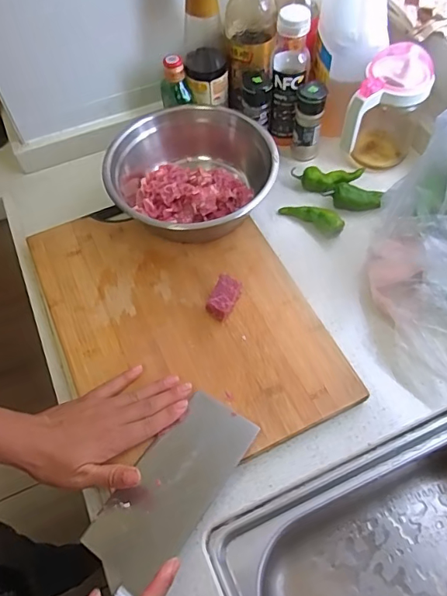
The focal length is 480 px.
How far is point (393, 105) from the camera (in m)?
0.602
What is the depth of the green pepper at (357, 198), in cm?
64.8
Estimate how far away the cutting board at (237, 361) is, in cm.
55.5
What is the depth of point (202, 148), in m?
0.578
